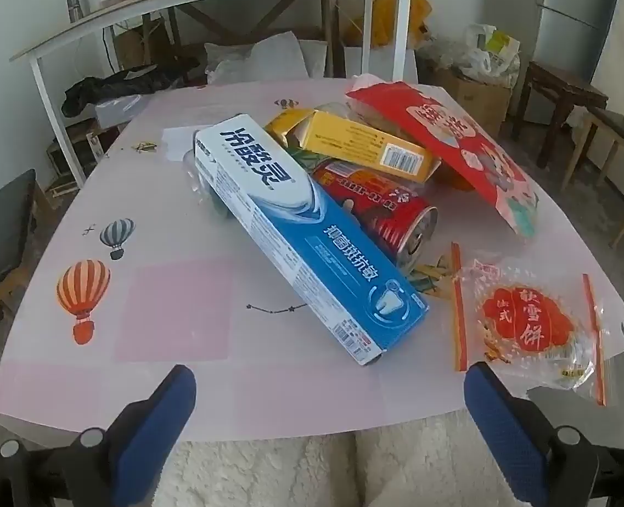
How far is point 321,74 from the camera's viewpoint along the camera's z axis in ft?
4.241

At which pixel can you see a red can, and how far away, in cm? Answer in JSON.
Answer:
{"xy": [384, 206], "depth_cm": 22.3}

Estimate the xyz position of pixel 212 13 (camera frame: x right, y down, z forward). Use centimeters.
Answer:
(-59.0, -139.1, 151.8)

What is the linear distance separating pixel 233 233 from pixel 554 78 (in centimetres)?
148.2

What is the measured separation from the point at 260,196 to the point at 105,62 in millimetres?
1651

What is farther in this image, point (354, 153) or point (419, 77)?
point (419, 77)

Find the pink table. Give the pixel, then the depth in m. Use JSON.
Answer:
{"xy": [176, 310], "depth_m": 0.248}

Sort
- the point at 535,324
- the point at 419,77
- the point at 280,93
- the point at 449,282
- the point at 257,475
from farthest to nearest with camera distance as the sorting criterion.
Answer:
the point at 419,77
the point at 280,93
the point at 449,282
the point at 535,324
the point at 257,475

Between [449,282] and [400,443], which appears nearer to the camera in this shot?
[400,443]

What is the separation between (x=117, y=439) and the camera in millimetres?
62

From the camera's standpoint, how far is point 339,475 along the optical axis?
8.02 inches

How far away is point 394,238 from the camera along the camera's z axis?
0.711 ft

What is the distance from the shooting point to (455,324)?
8.44 inches

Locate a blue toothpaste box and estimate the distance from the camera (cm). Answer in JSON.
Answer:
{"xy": [308, 234], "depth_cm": 20.7}

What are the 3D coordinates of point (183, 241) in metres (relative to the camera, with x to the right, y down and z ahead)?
(-0.122, -0.013, 0.303)

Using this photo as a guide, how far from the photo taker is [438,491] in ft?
0.536

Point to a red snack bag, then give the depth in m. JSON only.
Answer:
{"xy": [467, 151], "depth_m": 0.273}

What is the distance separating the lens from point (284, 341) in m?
0.228

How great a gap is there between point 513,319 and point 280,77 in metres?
1.328

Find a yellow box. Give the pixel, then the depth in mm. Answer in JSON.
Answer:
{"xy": [363, 143], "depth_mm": 245}

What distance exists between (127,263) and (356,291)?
22.3cm

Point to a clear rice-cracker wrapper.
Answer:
(533, 327)

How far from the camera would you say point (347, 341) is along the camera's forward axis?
20.1cm
